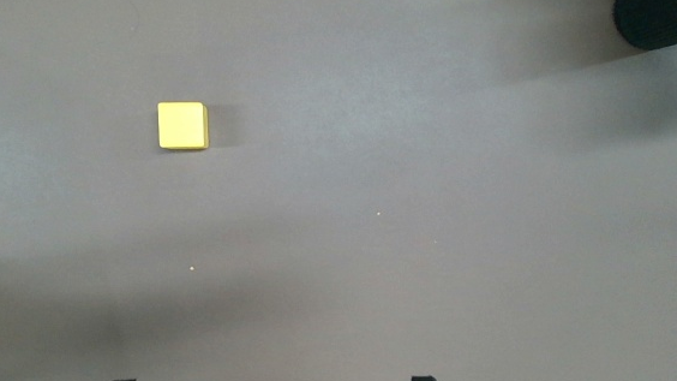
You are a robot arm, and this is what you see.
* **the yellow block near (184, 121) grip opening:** 5.4cm
